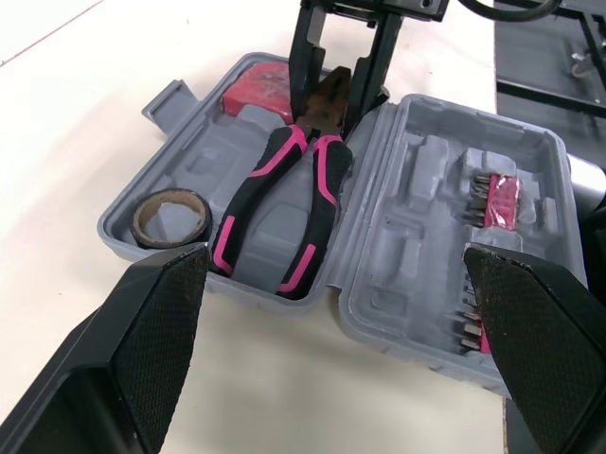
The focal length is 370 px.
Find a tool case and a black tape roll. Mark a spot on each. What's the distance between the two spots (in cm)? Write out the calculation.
Tool case: pixel (402, 232), depth ~ 21.0 cm
Black tape roll: pixel (186, 198), depth ~ 20.7 cm
Difference in the image plane ~ 12.3 cm
Depth difference = 21.0 - 20.7 = 0.3 cm
Total distance = sqrt(difference in the image plane**2 + depth difference**2) = sqrt(12.3**2 + 0.3**2) = 12.3 cm
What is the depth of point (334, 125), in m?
0.219
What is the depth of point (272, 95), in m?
0.260
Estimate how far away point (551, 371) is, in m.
0.067
